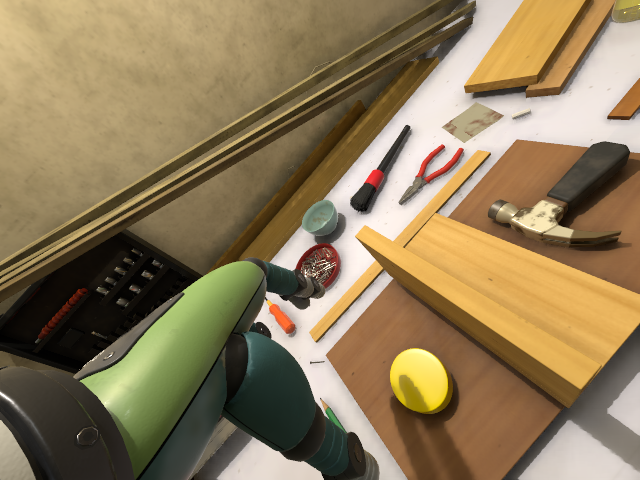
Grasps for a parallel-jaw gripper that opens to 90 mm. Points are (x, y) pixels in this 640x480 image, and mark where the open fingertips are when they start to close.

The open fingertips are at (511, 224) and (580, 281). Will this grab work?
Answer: No

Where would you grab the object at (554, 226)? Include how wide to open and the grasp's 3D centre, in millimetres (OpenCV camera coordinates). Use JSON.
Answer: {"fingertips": [[547, 189], [630, 242]], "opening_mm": 90, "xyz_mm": [273, -28, 265]}

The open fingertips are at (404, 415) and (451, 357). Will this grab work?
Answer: Yes

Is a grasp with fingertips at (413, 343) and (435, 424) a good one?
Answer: Yes

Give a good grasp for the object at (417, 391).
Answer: [[418, 344], [426, 423]]

